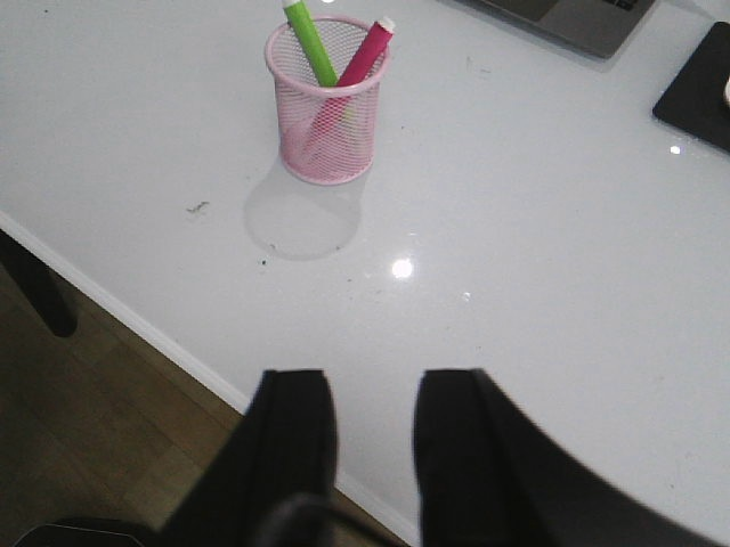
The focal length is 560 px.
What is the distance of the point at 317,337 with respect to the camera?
0.386 metres

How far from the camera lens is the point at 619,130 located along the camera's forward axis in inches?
20.39

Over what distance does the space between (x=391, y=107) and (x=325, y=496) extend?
0.475 m

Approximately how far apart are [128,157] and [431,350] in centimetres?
29.5

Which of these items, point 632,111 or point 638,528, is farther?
point 632,111

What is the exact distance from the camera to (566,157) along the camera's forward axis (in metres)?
0.496

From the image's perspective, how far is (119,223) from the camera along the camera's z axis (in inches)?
16.96

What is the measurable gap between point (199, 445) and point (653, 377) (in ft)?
3.033

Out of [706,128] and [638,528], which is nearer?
[638,528]

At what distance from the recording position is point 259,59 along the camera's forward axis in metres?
0.549

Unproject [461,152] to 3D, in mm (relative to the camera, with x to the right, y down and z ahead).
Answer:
(88, -95, 493)

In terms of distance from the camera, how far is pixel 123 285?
0.401 meters

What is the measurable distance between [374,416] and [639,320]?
0.674 ft

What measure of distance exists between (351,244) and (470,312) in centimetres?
10.3

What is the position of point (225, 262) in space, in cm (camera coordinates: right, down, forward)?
(-10.1, 0.2, 41.6)

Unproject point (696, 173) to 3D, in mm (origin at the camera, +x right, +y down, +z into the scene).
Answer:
(291, -75, 492)

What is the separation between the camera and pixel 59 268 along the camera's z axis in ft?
1.338

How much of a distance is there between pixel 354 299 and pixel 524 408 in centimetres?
13.6

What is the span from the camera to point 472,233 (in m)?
0.444

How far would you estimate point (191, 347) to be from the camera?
0.377m

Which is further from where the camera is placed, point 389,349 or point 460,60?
point 460,60

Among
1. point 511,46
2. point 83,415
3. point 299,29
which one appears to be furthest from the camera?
point 83,415

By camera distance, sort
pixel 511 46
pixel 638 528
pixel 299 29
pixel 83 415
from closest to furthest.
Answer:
pixel 638 528, pixel 299 29, pixel 511 46, pixel 83 415
